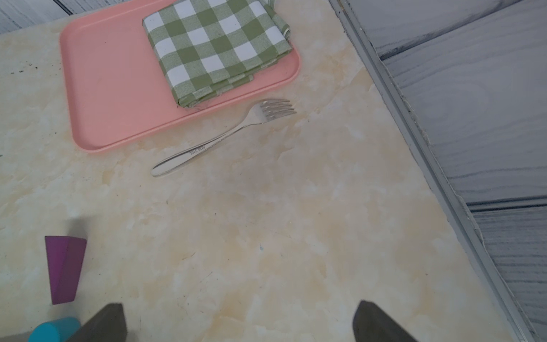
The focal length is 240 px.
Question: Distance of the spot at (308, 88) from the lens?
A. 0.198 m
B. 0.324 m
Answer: B

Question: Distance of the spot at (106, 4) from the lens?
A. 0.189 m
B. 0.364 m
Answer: B

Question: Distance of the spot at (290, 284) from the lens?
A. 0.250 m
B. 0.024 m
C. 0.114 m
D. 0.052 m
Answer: A

